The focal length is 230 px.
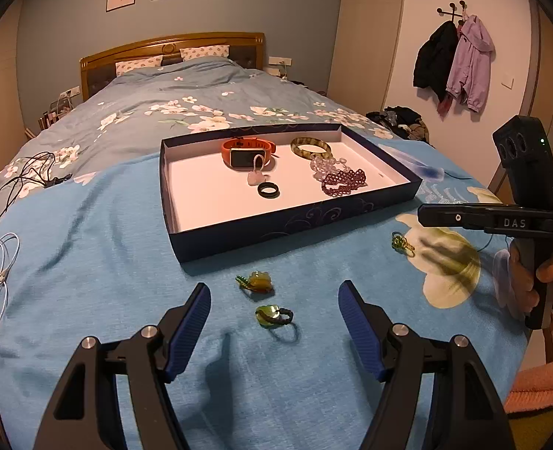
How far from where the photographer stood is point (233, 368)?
0.375 feet

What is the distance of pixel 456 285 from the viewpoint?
171mm

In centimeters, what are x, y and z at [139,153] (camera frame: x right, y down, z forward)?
(-29.6, -15.6, 41.1)

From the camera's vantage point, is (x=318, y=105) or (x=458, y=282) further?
(x=318, y=105)

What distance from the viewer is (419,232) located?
223 mm

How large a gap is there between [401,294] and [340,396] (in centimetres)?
9.9

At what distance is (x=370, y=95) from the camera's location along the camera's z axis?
181.6 centimetres

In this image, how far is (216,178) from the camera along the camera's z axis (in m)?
0.256

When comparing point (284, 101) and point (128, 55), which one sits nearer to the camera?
point (284, 101)

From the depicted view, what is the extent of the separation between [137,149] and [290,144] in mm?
341

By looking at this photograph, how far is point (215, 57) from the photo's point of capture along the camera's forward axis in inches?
58.73

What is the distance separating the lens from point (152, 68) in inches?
53.06

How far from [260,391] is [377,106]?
2.294 metres

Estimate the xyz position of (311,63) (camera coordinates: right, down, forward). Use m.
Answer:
(0.404, -1.830, 2.093)

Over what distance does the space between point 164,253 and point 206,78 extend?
1.616 m

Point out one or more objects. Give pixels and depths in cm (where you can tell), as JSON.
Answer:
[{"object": "black ring", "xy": [269, 190]}, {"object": "mottled amber bangle", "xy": [311, 147]}, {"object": "orange-strapped smartwatch", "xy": [248, 154], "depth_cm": 26.3}, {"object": "bed", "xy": [98, 269], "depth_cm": 14.6}, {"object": "wooden headboard", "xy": [172, 48], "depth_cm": 142.7}, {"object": "pale pink pendant", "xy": [255, 178], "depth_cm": 25.0}]

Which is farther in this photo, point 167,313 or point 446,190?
point 446,190

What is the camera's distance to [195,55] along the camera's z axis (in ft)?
4.798
